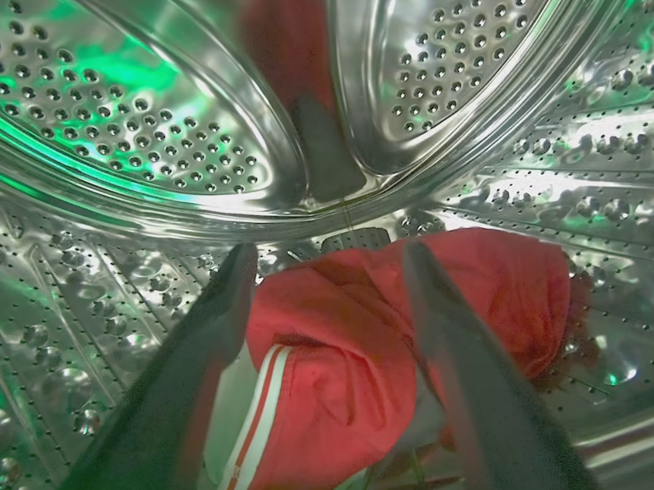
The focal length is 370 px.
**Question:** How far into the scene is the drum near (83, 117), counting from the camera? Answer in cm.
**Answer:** 27.3

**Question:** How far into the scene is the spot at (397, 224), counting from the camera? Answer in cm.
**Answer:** 34.7

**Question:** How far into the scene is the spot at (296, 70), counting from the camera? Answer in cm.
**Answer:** 28.5

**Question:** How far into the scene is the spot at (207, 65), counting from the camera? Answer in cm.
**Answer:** 27.3

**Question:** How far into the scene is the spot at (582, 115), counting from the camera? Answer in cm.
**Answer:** 27.7

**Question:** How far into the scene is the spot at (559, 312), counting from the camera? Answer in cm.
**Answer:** 21.2

